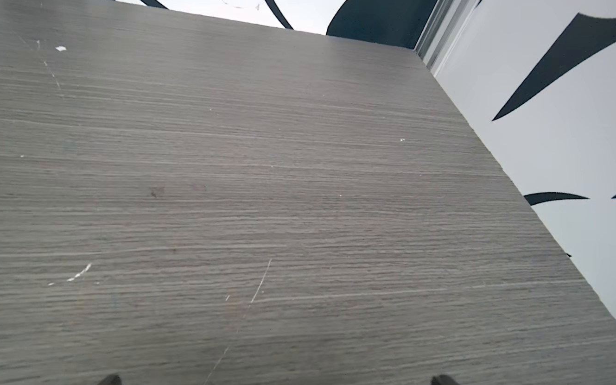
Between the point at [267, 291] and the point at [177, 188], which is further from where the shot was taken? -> the point at [177, 188]
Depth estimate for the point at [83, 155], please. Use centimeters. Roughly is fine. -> roughly 19 cm
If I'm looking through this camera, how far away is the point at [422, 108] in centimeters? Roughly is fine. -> roughly 36 cm
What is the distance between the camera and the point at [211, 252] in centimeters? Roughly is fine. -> roughly 18 cm
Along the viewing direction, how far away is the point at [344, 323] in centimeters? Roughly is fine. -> roughly 17 cm
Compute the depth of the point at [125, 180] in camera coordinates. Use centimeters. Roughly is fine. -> roughly 19 cm
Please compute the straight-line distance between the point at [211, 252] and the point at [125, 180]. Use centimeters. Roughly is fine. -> roughly 7 cm
